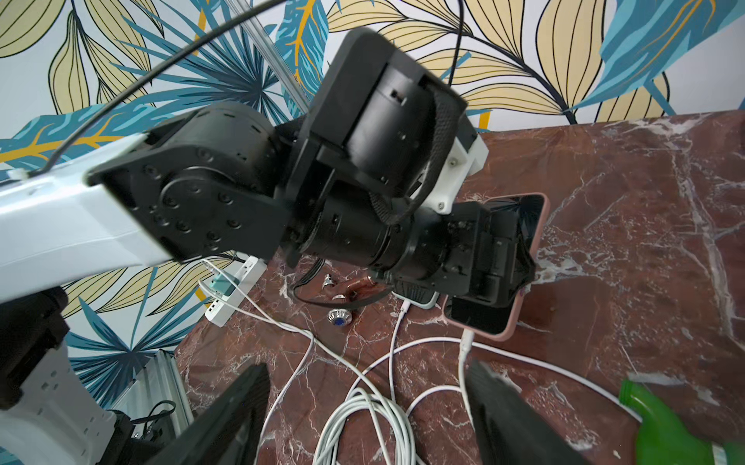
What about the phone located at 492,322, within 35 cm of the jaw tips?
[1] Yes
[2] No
[1]

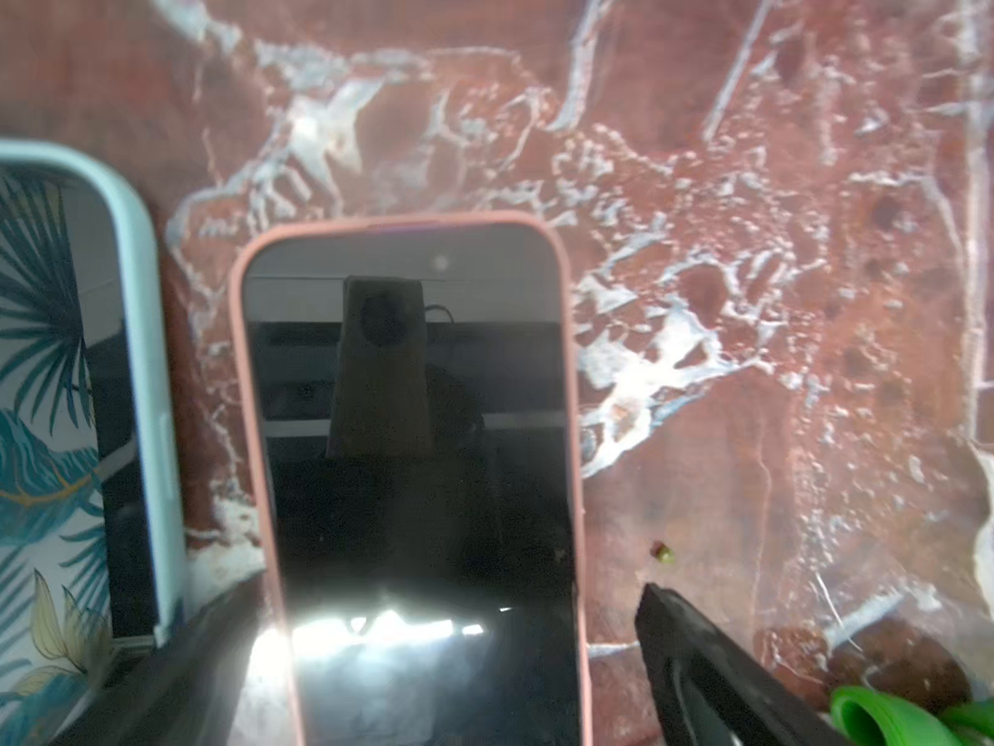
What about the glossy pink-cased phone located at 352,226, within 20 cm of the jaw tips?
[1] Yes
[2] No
[1]

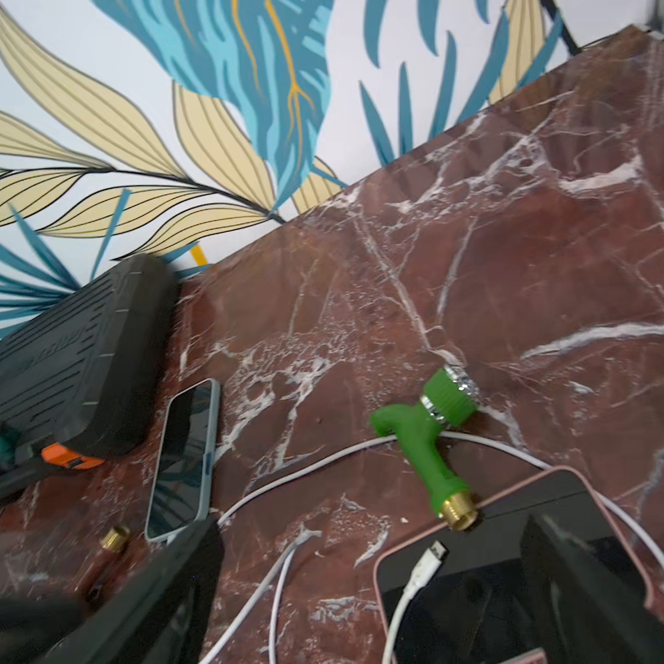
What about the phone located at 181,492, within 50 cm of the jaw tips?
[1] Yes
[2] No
[1]

